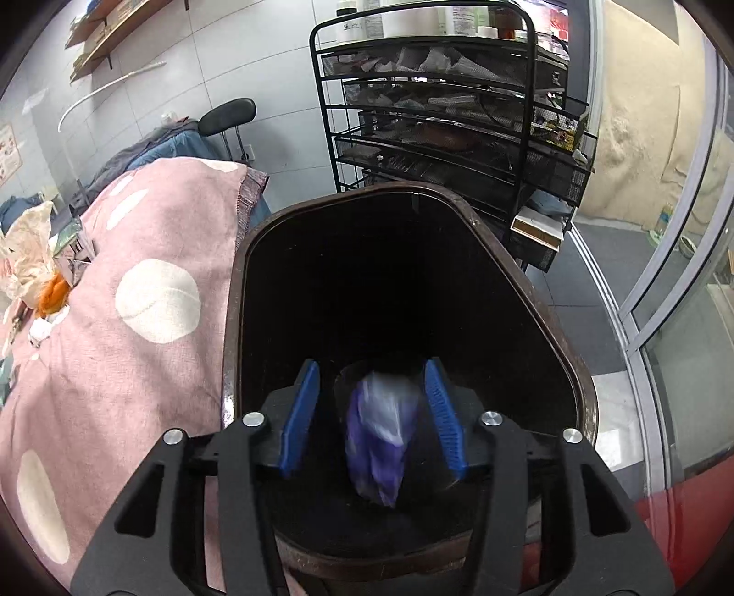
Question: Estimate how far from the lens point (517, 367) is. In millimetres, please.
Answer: Roughly 188 mm.

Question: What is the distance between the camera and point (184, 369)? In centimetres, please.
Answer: Maybe 12.9 cm.

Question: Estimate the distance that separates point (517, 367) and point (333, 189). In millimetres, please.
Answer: Around 1302 mm, point to point.

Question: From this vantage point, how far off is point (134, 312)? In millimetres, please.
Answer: About 126 mm.

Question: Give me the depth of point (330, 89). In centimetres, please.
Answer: Around 93.4 cm.

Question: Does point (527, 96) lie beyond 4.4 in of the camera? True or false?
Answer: true

